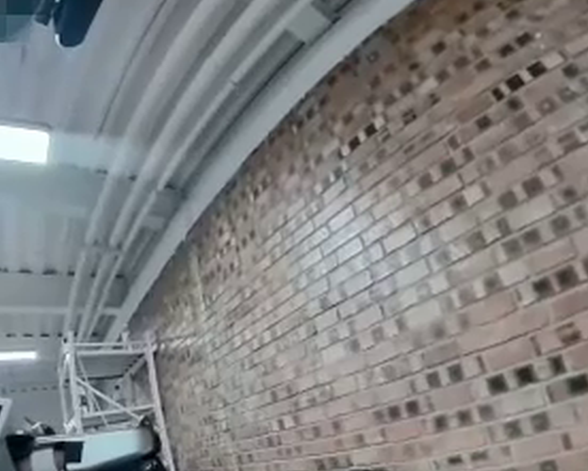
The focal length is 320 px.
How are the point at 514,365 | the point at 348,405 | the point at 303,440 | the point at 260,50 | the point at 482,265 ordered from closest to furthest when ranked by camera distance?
the point at 514,365, the point at 482,265, the point at 348,405, the point at 303,440, the point at 260,50

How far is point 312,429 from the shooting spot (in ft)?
3.428

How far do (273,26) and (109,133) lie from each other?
1.367m

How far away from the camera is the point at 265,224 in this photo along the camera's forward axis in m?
1.486

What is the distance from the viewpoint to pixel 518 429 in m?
0.543

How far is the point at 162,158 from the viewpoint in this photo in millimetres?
1883

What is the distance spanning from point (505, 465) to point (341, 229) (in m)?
0.887

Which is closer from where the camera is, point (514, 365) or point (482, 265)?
point (514, 365)

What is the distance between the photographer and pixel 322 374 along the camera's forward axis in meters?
1.057

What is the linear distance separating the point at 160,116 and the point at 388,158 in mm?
1498

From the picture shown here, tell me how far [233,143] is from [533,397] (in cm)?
183.2

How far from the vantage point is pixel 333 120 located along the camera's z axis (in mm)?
1282

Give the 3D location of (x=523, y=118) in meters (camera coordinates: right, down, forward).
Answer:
(0.575, -0.343, 0.723)

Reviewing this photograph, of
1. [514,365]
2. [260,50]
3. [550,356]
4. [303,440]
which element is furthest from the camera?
[260,50]

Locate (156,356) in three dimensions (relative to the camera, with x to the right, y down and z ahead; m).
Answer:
(-1.092, 0.879, 2.366)

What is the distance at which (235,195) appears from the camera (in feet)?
5.734

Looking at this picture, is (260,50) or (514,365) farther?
(260,50)

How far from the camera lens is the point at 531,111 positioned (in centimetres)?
70.6

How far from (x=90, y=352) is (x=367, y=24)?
8.416 ft

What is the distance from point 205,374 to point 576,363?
1.740m

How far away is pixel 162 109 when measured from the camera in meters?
1.918

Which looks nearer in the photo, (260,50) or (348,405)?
(348,405)

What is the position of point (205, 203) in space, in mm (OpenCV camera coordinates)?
(-528, -197, 2010)
